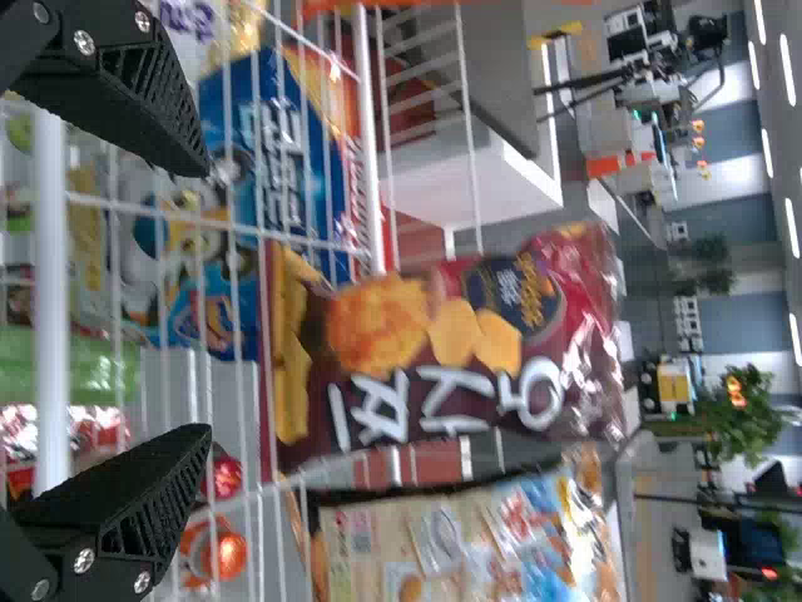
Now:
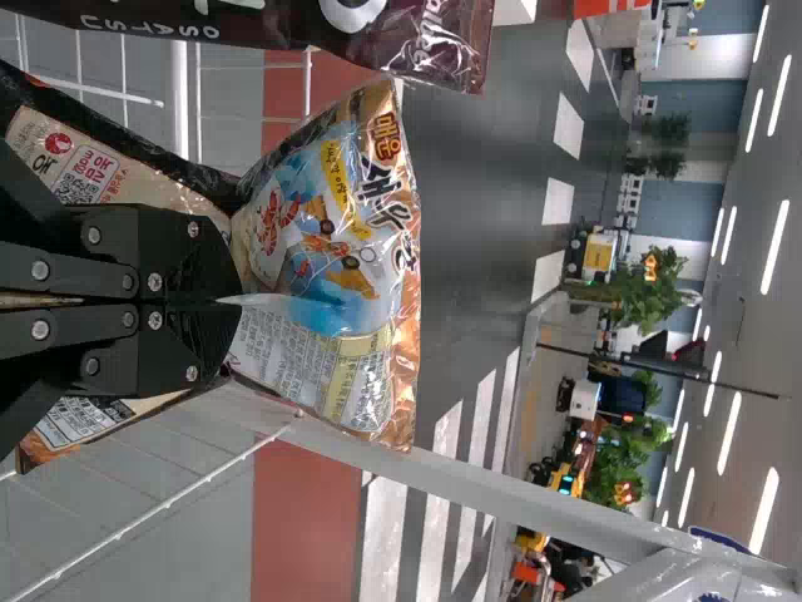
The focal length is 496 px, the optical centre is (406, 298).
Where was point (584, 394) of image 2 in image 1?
[705, 547]
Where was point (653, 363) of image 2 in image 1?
[778, 502]
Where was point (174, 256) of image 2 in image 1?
moved
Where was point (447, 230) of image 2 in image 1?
hidden
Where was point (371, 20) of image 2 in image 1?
[551, 419]
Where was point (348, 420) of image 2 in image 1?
out of view
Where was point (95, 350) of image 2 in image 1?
on the gripper
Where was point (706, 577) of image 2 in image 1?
out of view
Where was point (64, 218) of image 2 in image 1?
on the gripper
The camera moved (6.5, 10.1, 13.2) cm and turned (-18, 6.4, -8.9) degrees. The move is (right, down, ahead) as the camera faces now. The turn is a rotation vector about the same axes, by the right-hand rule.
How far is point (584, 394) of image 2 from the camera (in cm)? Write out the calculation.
Match in image 1: (705, 547)
Lens distortion: small
Corrected for the turn = (705, 547) rotated by (18, -6.4, 8.9) degrees = (584, 398)
Disparity in y = 398 - 394 = 4 px, too small to triangulate
Depth by eye ≈ 741.8 cm
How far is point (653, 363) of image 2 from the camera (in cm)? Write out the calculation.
Match in image 1: (778, 502)
Lens distortion: small
Corrected for the turn = (778, 502) rotated by (18, -6.4, 8.9) degrees = (653, 371)
Disparity in y = 371 - 363 = 8 px, too small to triangulate
Depth by eye ≈ 502.7 cm
